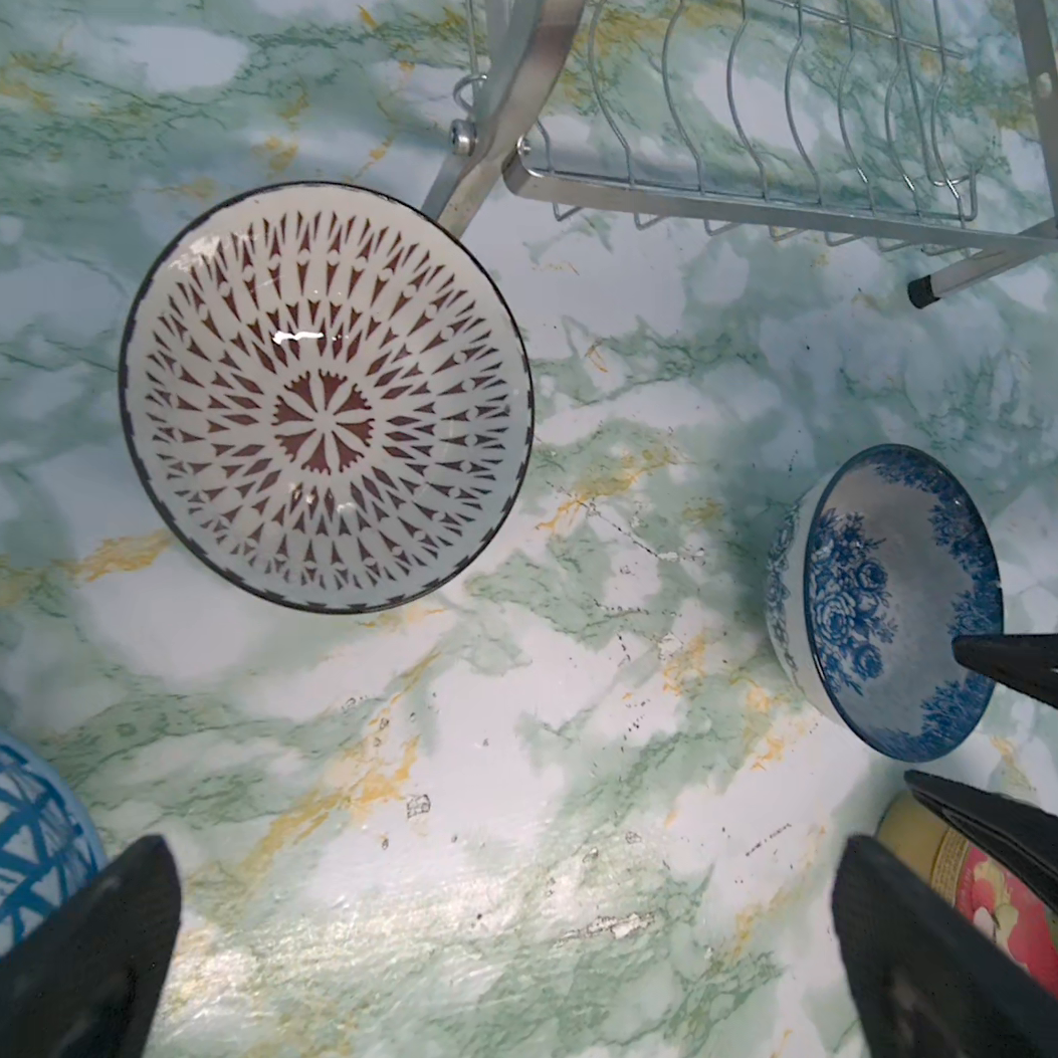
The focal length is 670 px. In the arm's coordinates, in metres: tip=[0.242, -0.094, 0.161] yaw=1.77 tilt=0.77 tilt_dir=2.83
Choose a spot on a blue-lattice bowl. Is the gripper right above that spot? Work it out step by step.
Blue-lattice bowl: pixel (879, 557)
Spot straight below the gripper: (303, 727)
Gap right in the picture ~ 0.269 m
Gap up in the picture ~ 0.061 m
Picture right, in the arm's axes = (cos(yaw), sin(yaw)) = (cos(1.77), sin(1.77)) = (-0.198, 0.980)
Picture up, in the arm's axes = (-sin(yaw), cos(yaw)) = (-0.980, -0.198)
Move = gap right * picture right + gap up * picture up = 0.269 * (-0.198, 0.980) + 0.061 * (-0.980, -0.198) = (-0.113, 0.252) m
Goal = tip + move = (0.242, -0.094) + (-0.113, 0.252) = (0.129, 0.158) m
Distance to move = sqrt((-0.113)**2 + 0.252**2) = 0.276 m
Lined up (within 0.02 m)? 0.276 >= 0.02, so no
